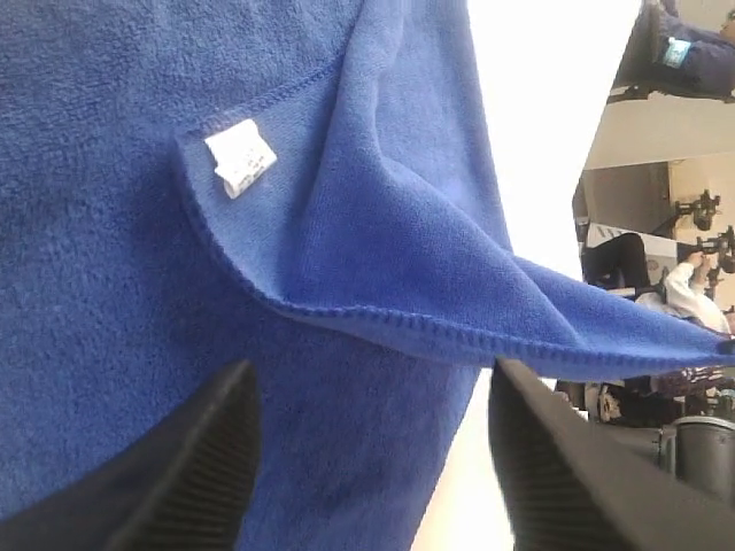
Operator: Moving sideways at a steady speed, the white tag @ x=244, y=155 would exit the picture slowest by heading which way, right or left?
Robot: Right.
Operator: Would it be wrong to say the gripper is to the right of the white tag @ x=244, y=155 in the wrist camera image?
Robot: No.
